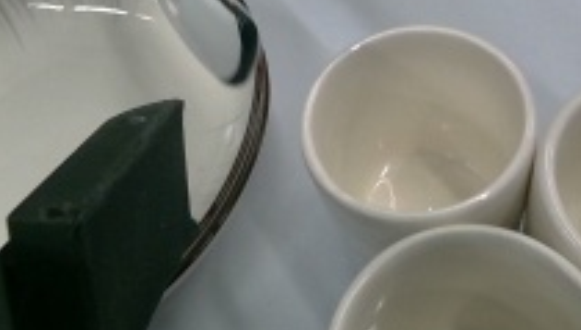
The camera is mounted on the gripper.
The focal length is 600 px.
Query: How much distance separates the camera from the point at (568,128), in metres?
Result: 0.144 m
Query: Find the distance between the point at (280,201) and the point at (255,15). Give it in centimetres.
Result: 10.0 cm
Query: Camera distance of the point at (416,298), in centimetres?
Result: 15.7 cm
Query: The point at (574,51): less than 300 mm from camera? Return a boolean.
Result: True
